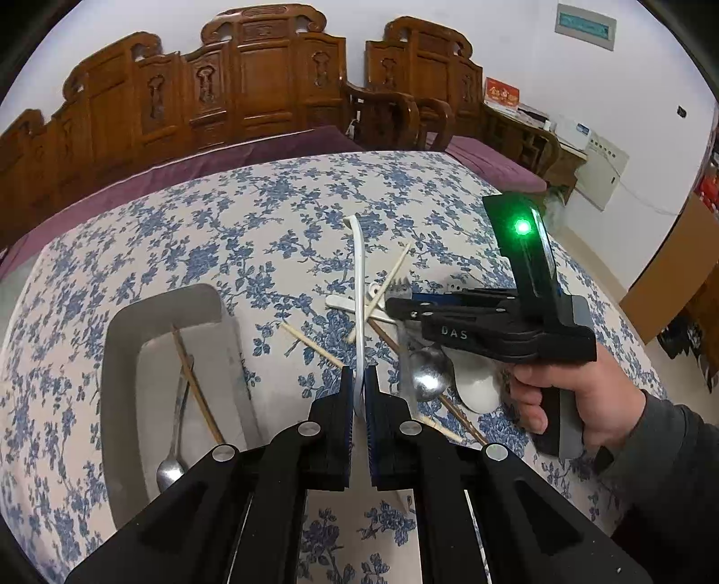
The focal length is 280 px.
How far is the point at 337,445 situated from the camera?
0.251 ft

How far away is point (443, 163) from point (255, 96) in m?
0.837

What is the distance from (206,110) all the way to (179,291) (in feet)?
3.475

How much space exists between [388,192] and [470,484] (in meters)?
0.455

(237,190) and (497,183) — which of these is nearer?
(237,190)

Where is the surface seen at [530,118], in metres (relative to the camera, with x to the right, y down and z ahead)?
(1.063, -1.160, 1.166)

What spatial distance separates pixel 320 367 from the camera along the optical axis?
9.28 inches

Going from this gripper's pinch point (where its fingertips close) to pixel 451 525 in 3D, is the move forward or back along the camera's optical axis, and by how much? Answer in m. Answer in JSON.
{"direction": "back", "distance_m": 0.087}

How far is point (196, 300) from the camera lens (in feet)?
0.724

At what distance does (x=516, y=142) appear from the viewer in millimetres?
1048

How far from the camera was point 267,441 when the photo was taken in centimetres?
18.8

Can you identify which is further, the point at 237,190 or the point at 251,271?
the point at 237,190

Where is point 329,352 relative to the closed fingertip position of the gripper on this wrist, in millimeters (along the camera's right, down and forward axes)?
(-27, 8, 115)

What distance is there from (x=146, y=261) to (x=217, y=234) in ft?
0.375

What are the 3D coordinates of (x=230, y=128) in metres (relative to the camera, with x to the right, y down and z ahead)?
(-0.521, -0.721, 0.863)

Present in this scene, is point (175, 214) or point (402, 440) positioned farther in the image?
point (175, 214)

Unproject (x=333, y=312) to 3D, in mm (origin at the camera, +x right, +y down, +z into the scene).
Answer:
(-26, 7, 274)

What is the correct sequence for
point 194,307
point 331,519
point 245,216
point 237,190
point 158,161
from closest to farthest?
point 331,519, point 194,307, point 245,216, point 237,190, point 158,161

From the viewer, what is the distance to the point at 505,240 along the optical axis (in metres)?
0.148

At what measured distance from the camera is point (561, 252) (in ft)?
1.330

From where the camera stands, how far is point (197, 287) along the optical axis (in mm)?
212

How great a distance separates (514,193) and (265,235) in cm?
30.1

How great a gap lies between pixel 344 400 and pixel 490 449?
0.054 metres

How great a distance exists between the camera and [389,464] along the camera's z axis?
6.9 centimetres

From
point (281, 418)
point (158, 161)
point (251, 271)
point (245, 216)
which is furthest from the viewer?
point (158, 161)

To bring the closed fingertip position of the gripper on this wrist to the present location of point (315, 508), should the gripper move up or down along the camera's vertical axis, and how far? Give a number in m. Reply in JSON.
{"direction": "down", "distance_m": 0.113}

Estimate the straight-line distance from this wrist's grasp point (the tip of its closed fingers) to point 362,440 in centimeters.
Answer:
9.9
